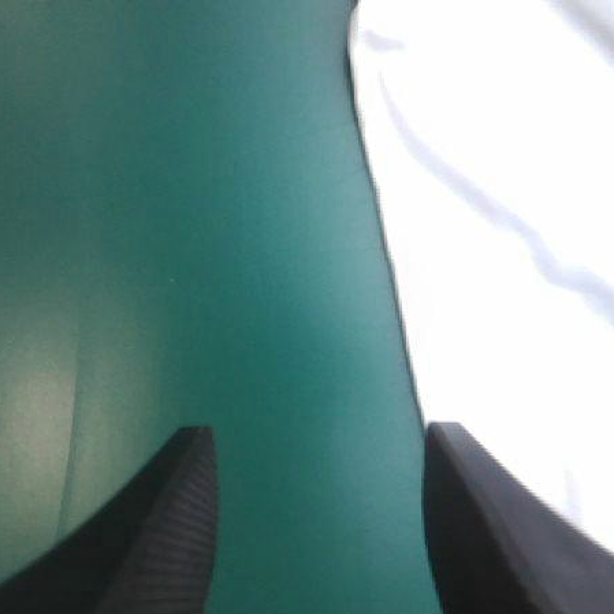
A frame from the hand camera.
Is the T-shirt at (581, 259) right of the gripper or left of it? Answer: right
Robot self-check: advance 0.4 metres in gripper direction; still short of the T-shirt at (581, 259)? Answer: nope
